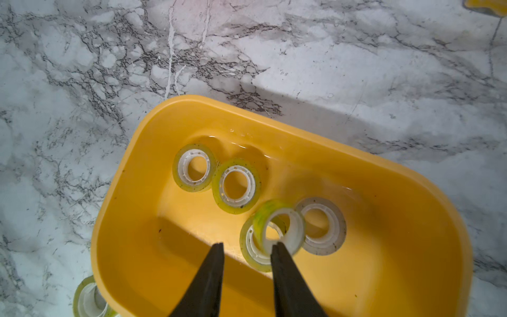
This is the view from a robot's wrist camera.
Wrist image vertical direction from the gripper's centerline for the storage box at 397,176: up
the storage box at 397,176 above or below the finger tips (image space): above
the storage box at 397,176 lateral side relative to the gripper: right
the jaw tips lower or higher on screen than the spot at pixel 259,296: higher
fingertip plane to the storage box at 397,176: 1.5 in
